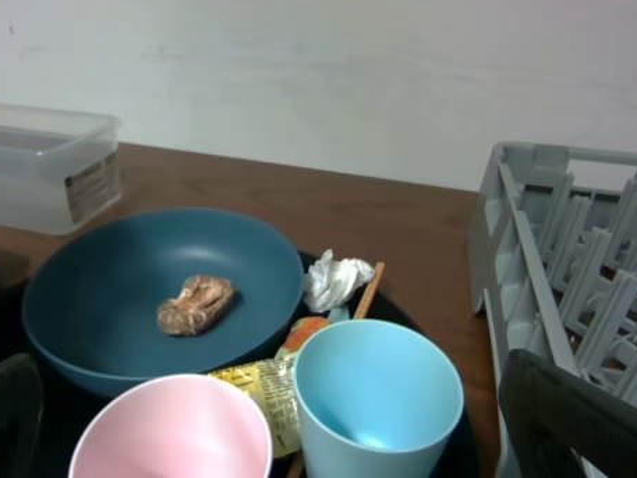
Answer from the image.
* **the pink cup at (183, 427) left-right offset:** 41 millimetres left.
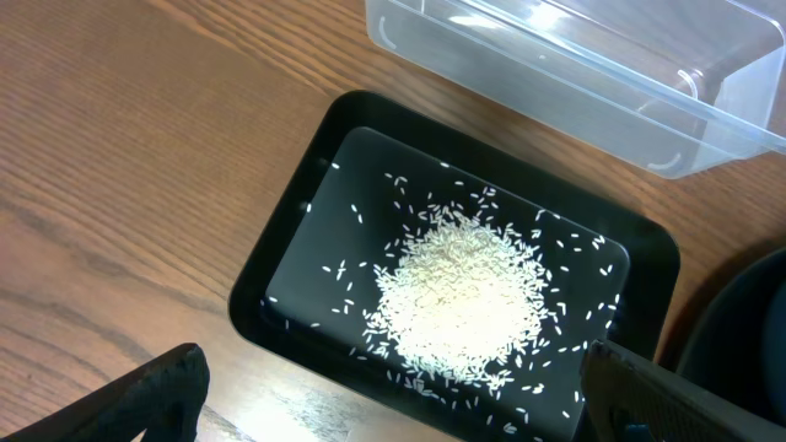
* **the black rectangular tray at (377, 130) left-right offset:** 15 millimetres left.
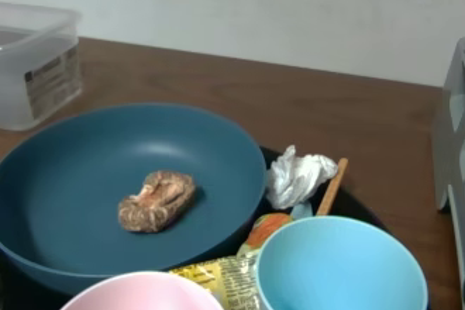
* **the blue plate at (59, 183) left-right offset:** 145 millimetres left.
